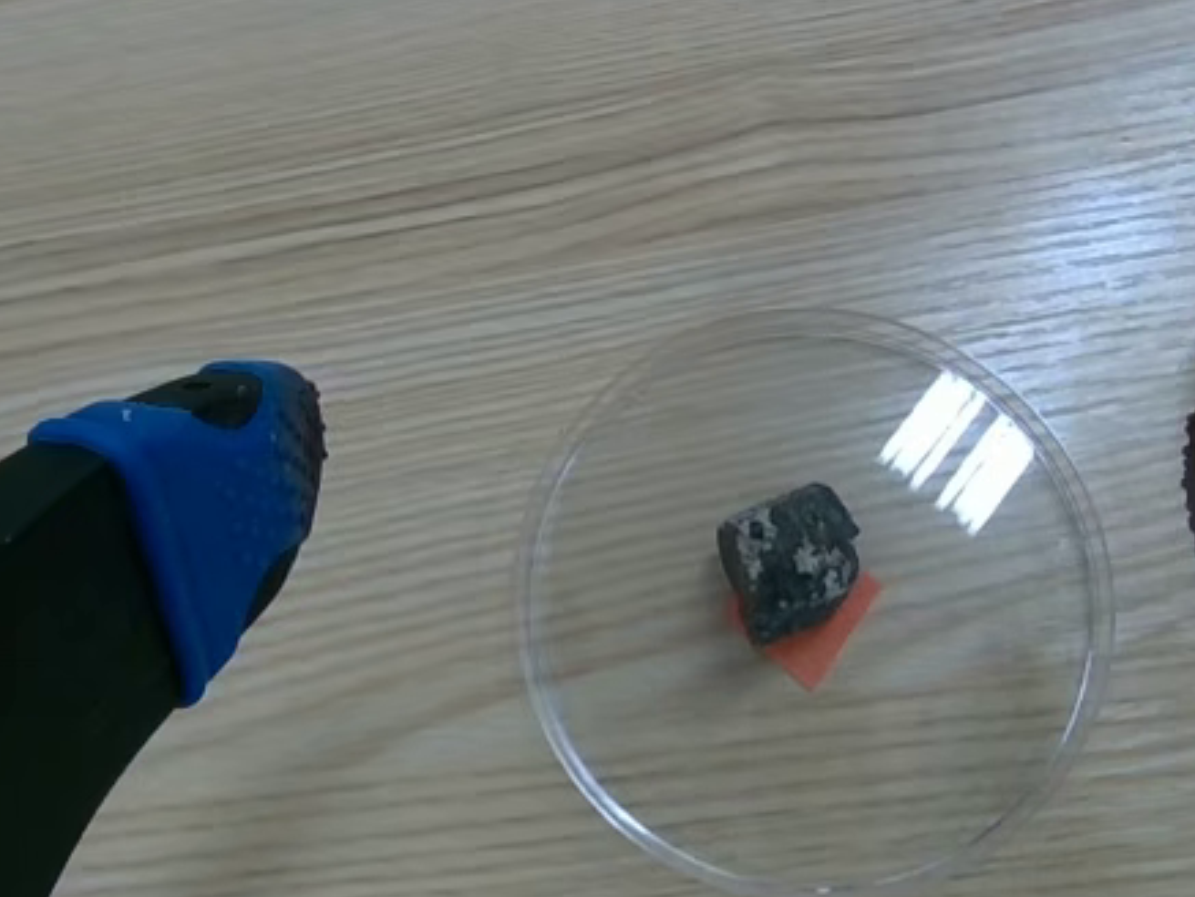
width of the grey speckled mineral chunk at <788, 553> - 2.0 centimetres
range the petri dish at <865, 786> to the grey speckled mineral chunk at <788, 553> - 3.9 centimetres
